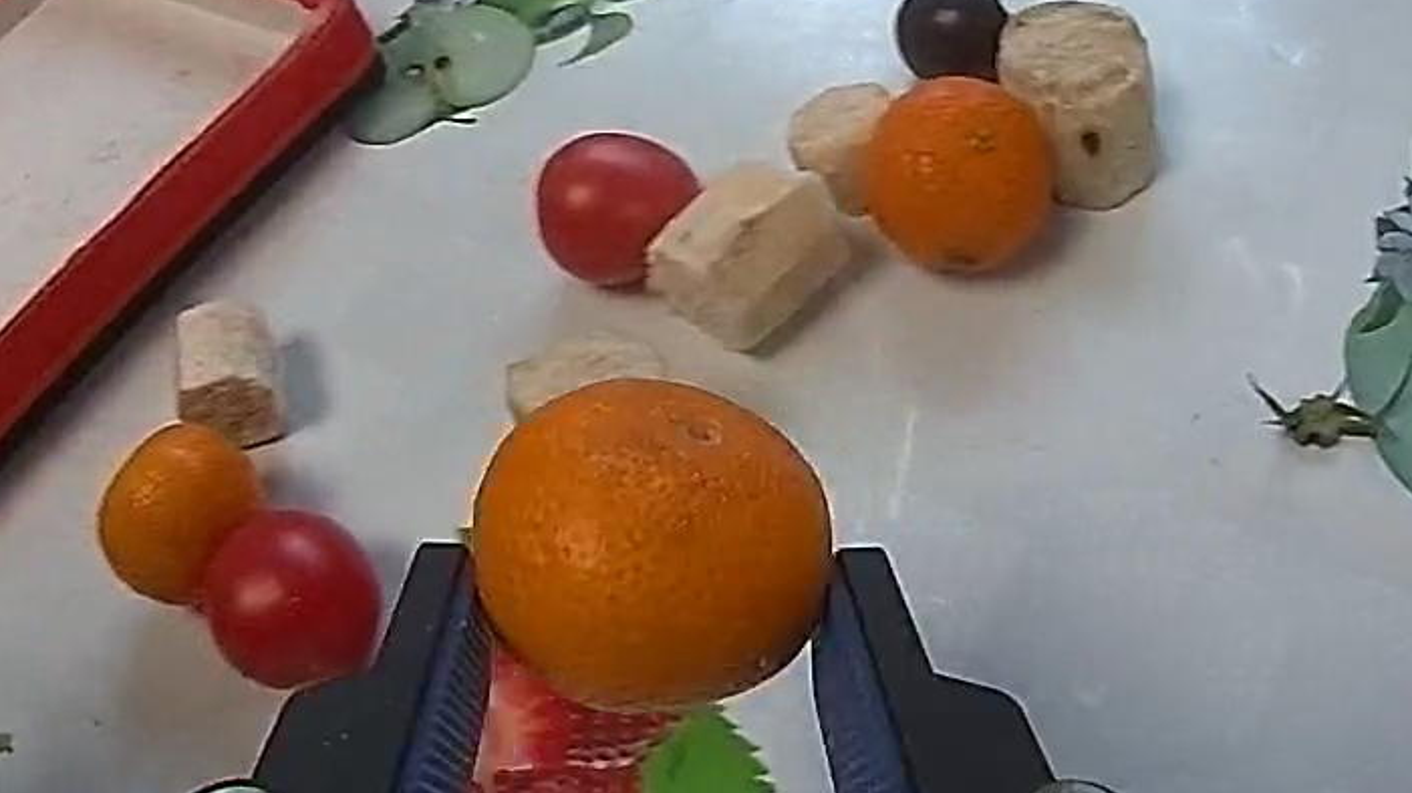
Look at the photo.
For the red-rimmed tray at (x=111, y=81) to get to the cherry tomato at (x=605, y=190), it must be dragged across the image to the right.
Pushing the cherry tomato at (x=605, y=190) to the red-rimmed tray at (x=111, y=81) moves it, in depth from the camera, farther
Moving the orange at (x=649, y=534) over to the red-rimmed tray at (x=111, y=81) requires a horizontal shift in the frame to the left.
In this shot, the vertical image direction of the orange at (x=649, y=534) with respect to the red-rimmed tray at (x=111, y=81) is down.
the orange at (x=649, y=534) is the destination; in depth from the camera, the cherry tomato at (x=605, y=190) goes closer
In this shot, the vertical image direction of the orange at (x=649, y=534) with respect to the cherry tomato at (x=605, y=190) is down.
